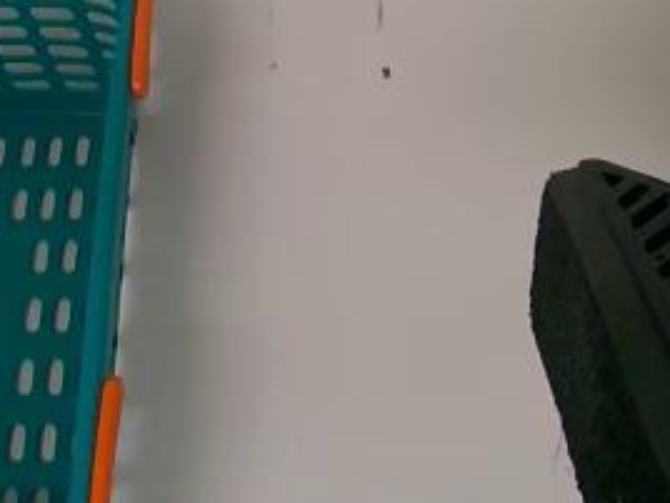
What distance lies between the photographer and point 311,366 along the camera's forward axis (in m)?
0.455

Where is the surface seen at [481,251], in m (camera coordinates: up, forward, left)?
(0.001, 0.469, -0.069)

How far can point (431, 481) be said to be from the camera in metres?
0.438

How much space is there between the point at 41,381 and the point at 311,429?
223mm

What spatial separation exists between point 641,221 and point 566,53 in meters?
0.416

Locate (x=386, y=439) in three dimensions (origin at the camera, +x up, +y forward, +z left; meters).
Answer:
(-0.080, 0.444, -0.022)

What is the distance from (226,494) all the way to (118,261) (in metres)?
0.112

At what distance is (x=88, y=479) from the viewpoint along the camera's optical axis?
37.9 cm

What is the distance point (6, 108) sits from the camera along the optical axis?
0.655 metres

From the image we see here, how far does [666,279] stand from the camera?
0.097 m

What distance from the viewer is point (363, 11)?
51.2cm

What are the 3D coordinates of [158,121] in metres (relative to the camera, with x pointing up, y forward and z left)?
(0.067, 0.496, 0.090)

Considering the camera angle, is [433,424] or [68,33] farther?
[68,33]

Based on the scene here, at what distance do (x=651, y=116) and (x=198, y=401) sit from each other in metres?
0.261

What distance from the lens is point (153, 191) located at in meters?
0.484

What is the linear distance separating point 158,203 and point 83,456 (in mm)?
141

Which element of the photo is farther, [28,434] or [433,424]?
[28,434]

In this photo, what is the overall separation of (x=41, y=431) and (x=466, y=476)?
0.886 feet

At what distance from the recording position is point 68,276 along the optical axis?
0.622m

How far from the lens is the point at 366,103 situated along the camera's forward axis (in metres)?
0.495
